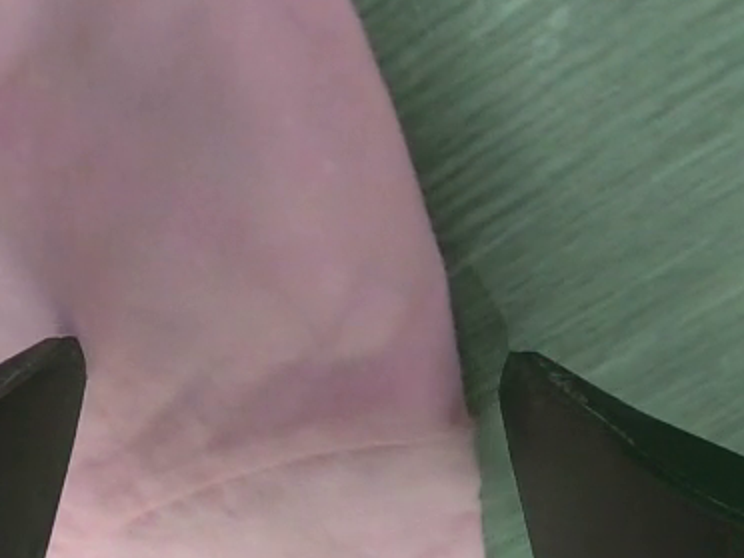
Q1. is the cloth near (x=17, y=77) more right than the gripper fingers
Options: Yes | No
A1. No

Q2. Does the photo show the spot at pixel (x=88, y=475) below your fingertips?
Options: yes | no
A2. yes

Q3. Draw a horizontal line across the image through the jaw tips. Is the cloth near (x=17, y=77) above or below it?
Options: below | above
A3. above

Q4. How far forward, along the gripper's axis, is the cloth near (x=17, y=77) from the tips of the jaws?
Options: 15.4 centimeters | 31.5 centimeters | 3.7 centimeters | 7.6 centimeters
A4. 3.7 centimeters

